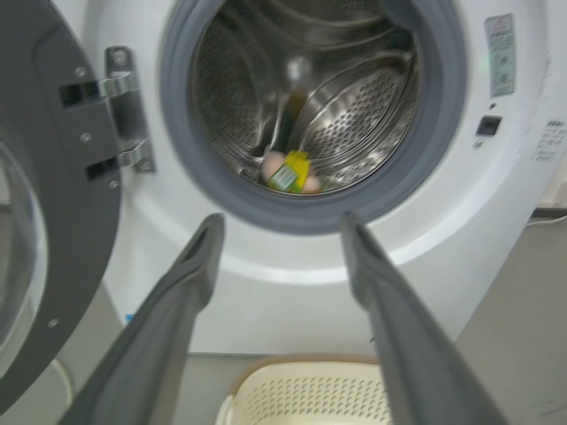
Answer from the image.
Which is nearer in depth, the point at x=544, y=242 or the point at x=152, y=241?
the point at x=152, y=241
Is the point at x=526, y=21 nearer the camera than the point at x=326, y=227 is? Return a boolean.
true
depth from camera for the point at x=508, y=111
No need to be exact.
12 inches
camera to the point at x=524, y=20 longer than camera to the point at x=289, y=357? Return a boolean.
false
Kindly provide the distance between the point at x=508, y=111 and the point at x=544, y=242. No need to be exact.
34 inches
